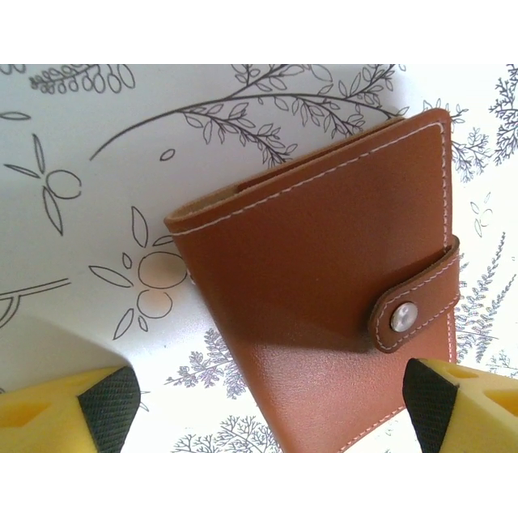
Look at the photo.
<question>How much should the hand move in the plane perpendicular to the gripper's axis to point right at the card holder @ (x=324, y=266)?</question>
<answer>14 mm to the right, then 35 mm up</answer>
